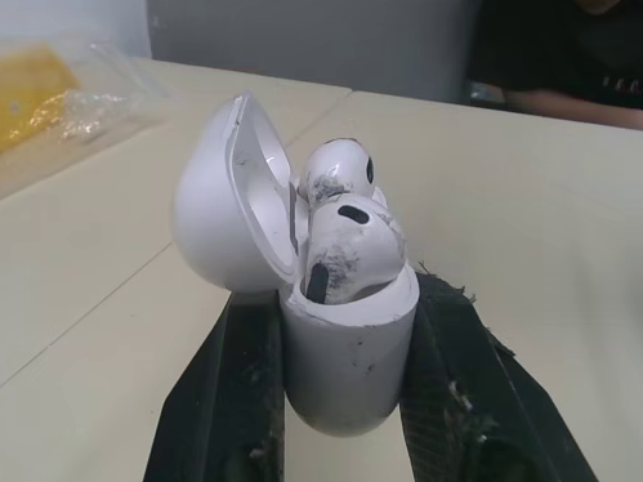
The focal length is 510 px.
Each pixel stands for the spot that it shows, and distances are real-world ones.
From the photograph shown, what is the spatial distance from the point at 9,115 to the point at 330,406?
1.559 feet

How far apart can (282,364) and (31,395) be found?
0.690 feet

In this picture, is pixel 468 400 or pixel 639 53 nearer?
pixel 468 400

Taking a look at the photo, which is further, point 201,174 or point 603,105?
point 603,105

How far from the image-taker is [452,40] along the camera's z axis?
93.7 centimetres

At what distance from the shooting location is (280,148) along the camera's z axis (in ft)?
0.29

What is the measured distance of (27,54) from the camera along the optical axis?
1.456ft

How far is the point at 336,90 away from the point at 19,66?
0.36m

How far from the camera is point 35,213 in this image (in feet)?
1.23

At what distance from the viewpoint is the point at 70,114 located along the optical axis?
48.9 cm

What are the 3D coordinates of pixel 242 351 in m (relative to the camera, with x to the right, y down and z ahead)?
(-0.010, 0.014, 0.064)

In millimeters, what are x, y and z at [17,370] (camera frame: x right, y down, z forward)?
(-152, 65, 243)

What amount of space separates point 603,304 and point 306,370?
0.28 metres

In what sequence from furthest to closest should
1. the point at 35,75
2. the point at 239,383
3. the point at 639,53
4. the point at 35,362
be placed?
1. the point at 639,53
2. the point at 35,75
3. the point at 35,362
4. the point at 239,383

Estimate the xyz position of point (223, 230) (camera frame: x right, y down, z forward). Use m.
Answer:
(-0.013, -0.001, 0.066)

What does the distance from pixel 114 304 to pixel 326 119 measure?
33.3 cm

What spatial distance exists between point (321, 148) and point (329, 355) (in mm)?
34

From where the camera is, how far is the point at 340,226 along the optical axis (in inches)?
2.64

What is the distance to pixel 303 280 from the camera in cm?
7.1

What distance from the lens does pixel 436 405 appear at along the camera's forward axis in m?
0.07

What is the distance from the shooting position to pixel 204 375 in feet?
0.20

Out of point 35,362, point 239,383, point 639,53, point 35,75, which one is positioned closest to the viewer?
point 239,383

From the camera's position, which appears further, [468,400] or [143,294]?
[143,294]
